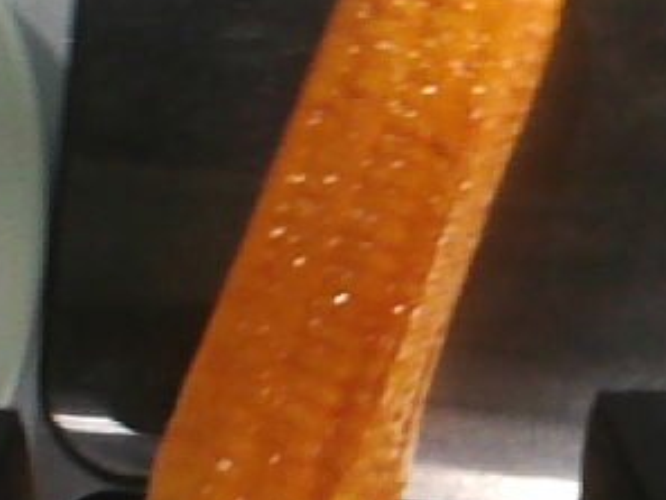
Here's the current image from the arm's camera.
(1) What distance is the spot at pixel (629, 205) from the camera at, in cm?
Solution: 20 centimetres.
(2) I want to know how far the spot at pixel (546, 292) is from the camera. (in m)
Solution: Close to 0.21 metres.
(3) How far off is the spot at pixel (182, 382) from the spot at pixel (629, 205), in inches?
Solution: approx 4 inches
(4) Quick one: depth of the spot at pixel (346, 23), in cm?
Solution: Estimated at 18 centimetres.
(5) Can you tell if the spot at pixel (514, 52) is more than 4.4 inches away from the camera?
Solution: yes
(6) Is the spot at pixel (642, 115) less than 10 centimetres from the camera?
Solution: no
